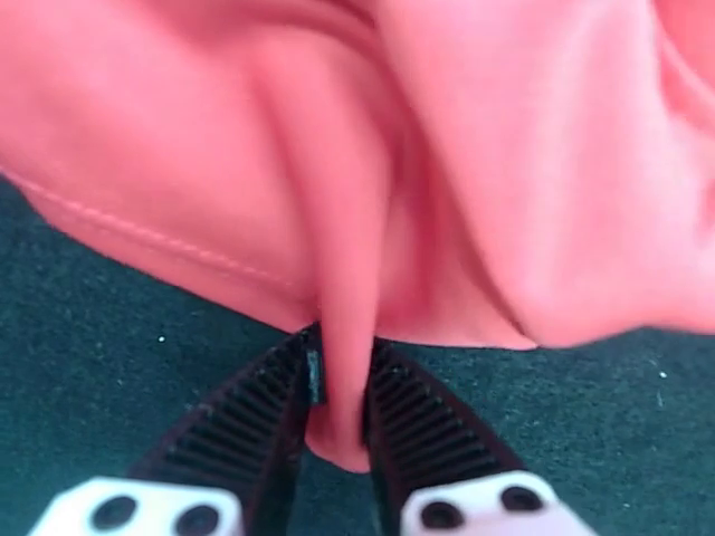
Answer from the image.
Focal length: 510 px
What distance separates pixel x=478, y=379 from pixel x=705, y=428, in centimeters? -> 6.5 cm
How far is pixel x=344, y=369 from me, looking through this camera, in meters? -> 0.114 m
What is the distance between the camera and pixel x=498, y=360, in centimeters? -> 12.8 cm
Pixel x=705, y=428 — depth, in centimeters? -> 13.8 cm
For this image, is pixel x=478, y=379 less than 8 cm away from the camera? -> No
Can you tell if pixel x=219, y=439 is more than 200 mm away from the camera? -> No
